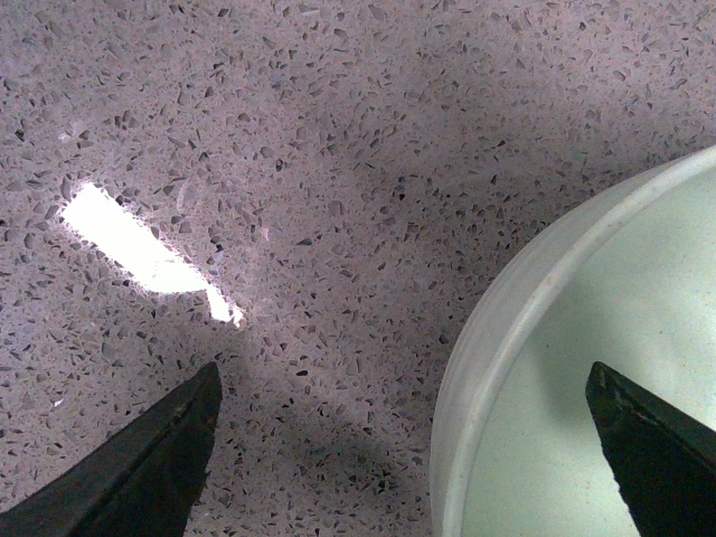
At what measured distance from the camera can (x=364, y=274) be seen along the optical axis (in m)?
0.116

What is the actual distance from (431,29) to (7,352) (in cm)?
13.0

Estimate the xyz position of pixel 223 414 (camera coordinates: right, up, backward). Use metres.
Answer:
(-0.035, -0.036, -0.114)

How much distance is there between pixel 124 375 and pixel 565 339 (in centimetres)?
11.5

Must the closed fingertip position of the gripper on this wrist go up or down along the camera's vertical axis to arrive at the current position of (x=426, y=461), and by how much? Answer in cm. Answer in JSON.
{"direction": "down", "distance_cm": 3.0}

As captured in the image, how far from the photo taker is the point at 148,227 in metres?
0.107

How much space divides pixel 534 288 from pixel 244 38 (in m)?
0.089

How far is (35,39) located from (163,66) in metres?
0.027

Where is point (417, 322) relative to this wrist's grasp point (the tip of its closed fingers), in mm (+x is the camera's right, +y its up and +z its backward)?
(8, 9, -19)

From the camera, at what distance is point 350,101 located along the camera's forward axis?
11.1cm

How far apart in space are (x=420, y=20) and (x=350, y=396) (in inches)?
3.89

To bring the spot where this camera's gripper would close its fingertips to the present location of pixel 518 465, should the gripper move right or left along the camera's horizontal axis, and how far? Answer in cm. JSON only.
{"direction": "right", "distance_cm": 3.6}

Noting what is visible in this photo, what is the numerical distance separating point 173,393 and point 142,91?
0.070 m

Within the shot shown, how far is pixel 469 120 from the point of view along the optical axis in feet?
0.381

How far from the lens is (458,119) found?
0.380 feet

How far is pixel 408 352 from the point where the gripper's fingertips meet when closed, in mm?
21

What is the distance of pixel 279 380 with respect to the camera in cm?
11.6

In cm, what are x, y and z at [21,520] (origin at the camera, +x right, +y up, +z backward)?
(-4.4, -3.2, -5.8)

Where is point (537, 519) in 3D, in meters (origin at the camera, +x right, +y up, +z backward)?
(0.048, -0.066, -0.119)

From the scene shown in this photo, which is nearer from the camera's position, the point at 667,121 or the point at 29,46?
the point at 29,46

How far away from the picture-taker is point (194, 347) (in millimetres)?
111

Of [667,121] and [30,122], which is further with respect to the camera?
[667,121]

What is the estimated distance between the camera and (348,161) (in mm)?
113

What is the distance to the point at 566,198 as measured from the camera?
0.399 feet
